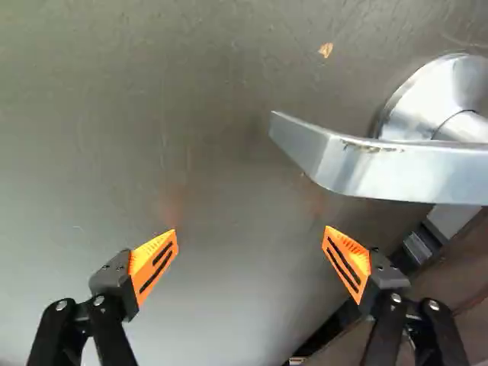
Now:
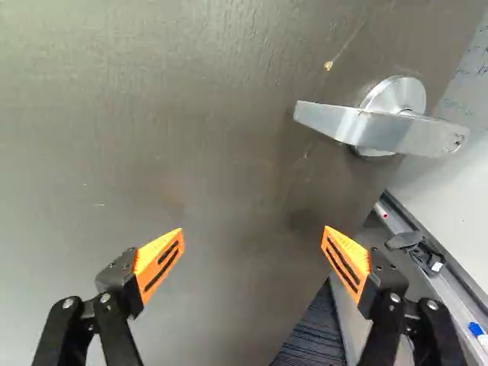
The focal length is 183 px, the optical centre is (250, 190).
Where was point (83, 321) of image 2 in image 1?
on the gripper
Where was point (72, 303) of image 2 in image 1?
on the gripper
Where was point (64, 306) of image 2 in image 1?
on the gripper
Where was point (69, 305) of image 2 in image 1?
on the gripper
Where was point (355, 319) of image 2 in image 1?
hidden
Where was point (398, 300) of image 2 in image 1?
on the gripper
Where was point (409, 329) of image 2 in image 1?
on the gripper
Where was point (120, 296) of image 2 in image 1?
on the gripper
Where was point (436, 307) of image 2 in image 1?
on the gripper
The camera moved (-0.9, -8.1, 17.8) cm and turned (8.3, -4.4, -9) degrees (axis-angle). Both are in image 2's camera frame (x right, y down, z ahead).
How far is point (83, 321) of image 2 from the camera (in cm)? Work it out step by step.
In image 1: it moves with the camera, so can't triangulate
Depth by eye ~ 9.8 cm
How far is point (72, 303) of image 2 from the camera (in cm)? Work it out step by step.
In image 1: it moves with the camera, so can't triangulate
Depth by eye ~ 10.1 cm
